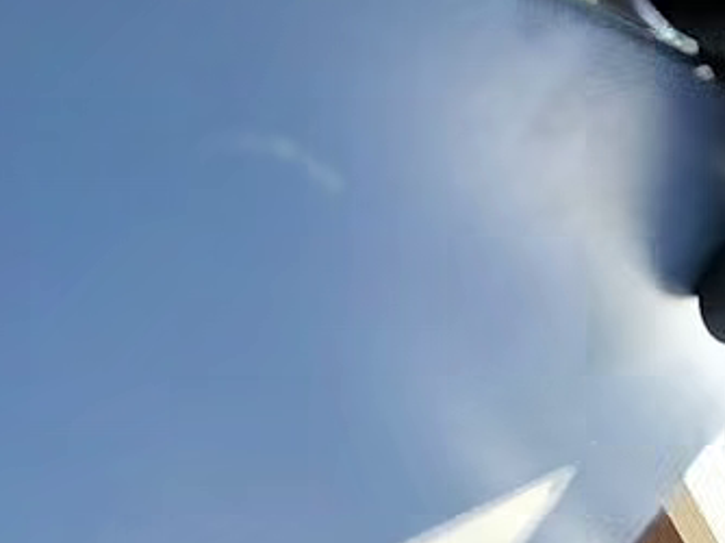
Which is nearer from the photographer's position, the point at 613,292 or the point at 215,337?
the point at 215,337

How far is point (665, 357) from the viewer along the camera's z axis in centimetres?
13.1

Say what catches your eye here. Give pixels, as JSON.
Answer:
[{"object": "folder", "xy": [79, 224]}]

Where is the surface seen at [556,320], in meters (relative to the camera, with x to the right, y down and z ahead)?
(0.030, 0.008, 0.103)

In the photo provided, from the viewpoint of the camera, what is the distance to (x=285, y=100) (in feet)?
0.22

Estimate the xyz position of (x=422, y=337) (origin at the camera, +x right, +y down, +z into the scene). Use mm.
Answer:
(8, 9, 90)

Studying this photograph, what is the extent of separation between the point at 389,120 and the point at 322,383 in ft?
0.11

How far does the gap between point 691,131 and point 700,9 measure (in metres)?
0.03

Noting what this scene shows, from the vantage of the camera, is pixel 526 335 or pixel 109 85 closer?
pixel 109 85

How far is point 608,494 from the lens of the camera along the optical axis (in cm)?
15.6

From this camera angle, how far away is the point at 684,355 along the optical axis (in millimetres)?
136

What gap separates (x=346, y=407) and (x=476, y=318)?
0.070 ft

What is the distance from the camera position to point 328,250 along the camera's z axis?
0.08 m

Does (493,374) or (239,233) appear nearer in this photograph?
(239,233)

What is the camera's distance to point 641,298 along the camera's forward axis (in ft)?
0.36

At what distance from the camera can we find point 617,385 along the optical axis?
126 millimetres

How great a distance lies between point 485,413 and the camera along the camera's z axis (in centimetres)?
10.8

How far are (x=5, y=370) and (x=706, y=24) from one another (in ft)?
0.24
